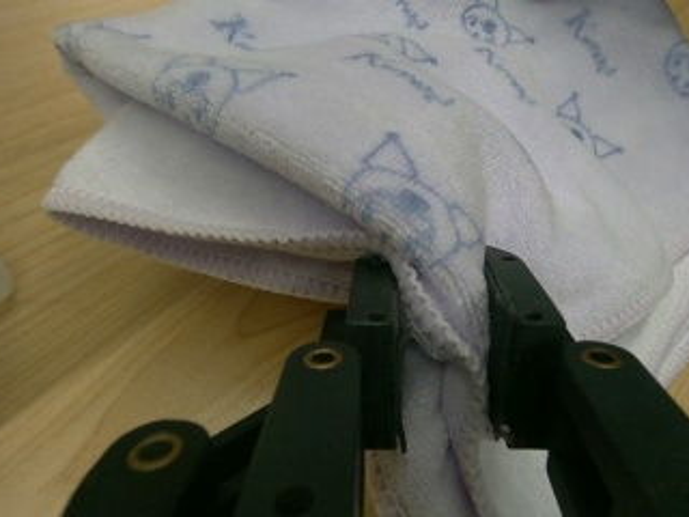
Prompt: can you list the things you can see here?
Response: there's a pale cloth with blue animal drawings, a black gripper, a light wooden surface and a bit of something pale at the left edge.

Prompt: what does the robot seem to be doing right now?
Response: it seems to be gripping a piece of cloth, maybe to move or fold it.

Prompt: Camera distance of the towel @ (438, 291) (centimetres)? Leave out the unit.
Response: 8.7

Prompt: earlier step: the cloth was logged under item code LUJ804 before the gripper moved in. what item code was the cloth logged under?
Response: LUJ804

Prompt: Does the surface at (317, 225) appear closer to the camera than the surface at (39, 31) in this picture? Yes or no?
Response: Yes.

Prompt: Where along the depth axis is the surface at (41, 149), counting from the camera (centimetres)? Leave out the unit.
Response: 18.5

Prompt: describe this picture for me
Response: a black gripper pinches a soft, whitish-lilac cloth printed with blue cartoon animal faces and writing, on a light wood surface.

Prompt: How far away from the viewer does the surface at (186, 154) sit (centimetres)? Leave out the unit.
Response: 10.0

